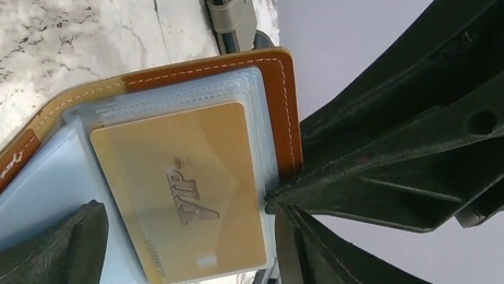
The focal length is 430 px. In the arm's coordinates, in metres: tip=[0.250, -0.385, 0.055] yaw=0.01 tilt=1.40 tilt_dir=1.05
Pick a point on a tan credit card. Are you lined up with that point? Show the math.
Tan credit card: pixel (177, 169)
Going straight down, the gripper lands at: (81, 214)
Gap right in the picture: about 0.002 m
Gap up in the picture: about 0.016 m
Picture right, in the arm's axes = (cos(yaw), sin(yaw)) = (cos(0.01), sin(0.01)) = (1.000, 0.010)
Picture up, in the arm's axes = (-sin(yaw), cos(yaw)) = (-0.010, 1.000)
Move = gap right * picture right + gap up * picture up = 0.002 * (1.000, 0.010) + 0.016 * (-0.010, 1.000) = (0.002, 0.016) m
Target = tip + move = (0.250, -0.385) + (0.002, 0.016) = (0.252, -0.369) m
Distance to move = sqrt(0.002^2 + 0.016^2) = 0.016 m
Lined up (within 0.02 m)? 0.016 < 0.02, so yes
